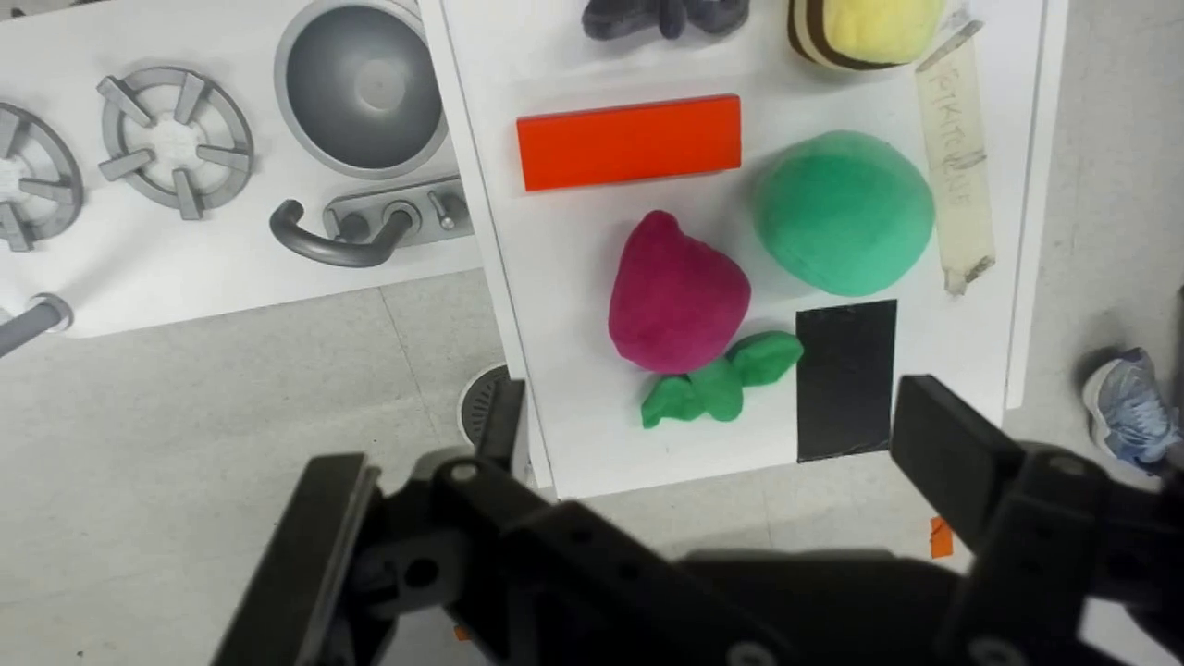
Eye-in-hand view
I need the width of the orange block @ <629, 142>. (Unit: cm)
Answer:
Maybe 3.0 centimetres.
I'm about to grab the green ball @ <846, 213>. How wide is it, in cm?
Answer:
roughly 6.5 centimetres
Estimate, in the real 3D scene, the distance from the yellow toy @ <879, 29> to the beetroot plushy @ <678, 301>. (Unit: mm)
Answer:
It's about 121 millimetres.
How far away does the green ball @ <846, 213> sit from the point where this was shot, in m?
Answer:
0.252 metres or so.
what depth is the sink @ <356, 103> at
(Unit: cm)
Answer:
About 66.0 centimetres from the camera.
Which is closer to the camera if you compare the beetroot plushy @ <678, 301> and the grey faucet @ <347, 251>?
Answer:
The beetroot plushy.
